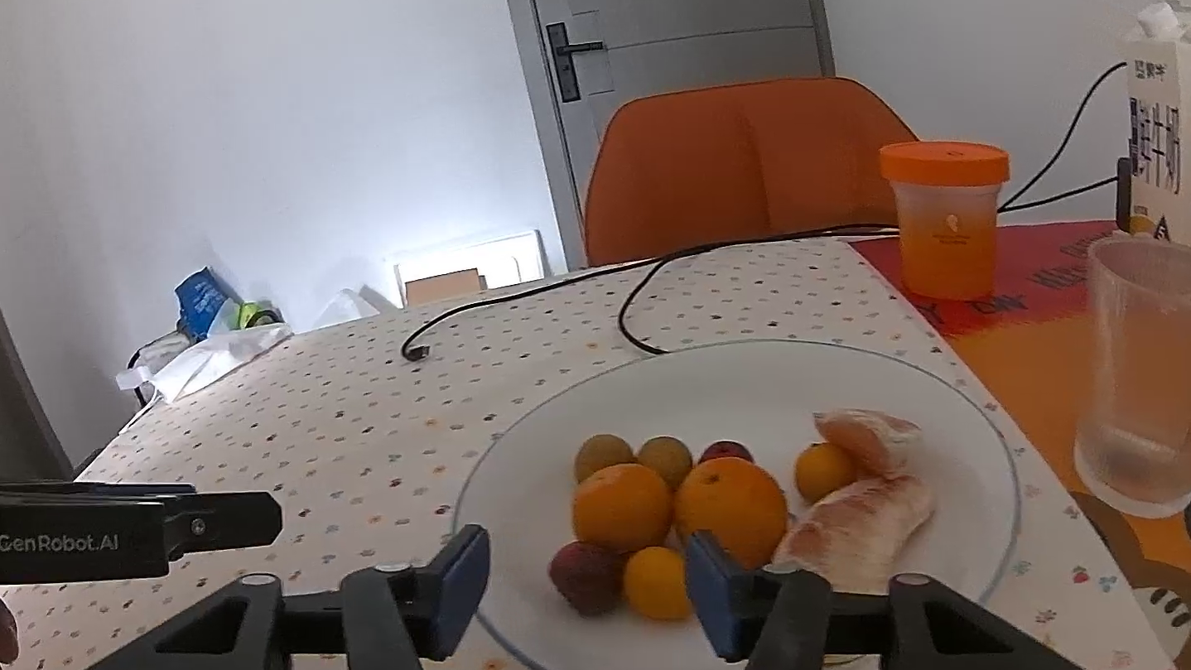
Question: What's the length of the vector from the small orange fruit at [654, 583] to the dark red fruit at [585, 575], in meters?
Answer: 0.024

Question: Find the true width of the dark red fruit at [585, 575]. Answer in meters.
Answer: 0.026

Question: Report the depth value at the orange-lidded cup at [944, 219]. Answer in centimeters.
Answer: 36.5

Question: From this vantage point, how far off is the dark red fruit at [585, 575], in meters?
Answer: 0.202

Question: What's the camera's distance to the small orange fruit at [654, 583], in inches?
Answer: 7.6

